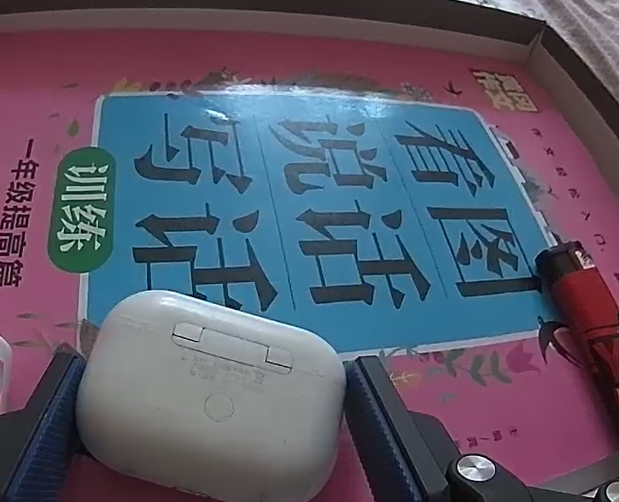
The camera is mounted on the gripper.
Find the distance between pixel (151, 353) and the camera.
4.1 in
Determine the distance from pixel (59, 166) to pixel (509, 257).
6.3 in
Based on this photo, what's the distance between pixel (151, 353) and pixel (604, 339)?
5.6 in
How much distance lies between pixel (498, 291) and pixel (352, 279), point to point?
2.1 in
